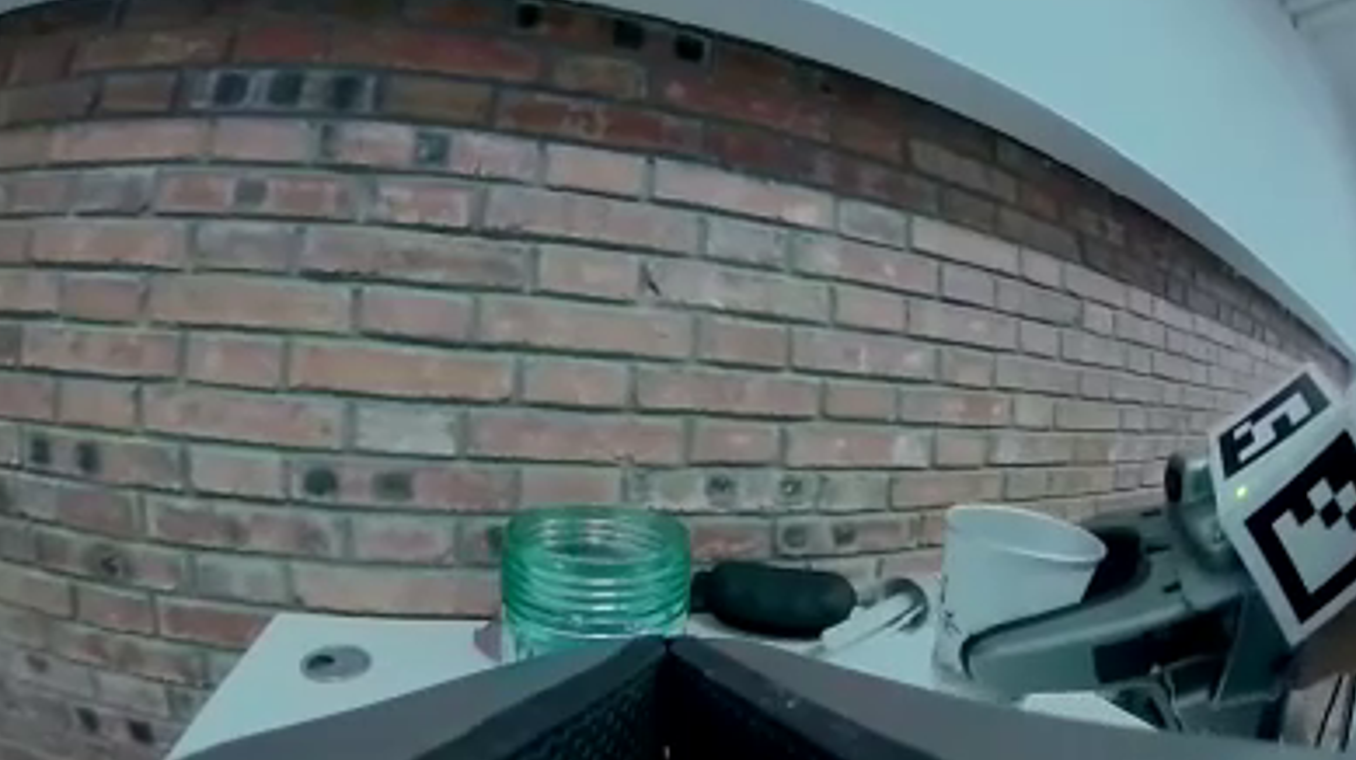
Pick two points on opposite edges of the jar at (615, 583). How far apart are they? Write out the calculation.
True size ≈ 5.8 cm
Endpoints: (500, 583), (688, 583)
Size in pixels = 688 - 500 = 188 px
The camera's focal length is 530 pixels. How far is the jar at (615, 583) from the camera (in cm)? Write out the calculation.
Depth = focal length · true size / size in pixels = 530 · 5.8 / 188 = 16.4 cm
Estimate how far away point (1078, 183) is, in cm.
78.0
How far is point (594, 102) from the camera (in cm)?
54.4
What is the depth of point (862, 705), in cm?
7.2
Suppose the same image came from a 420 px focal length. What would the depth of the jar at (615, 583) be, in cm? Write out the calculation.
Depth = focal length · true size / size in pixels = 420 · 5.8 / 188 = 13.0 cm
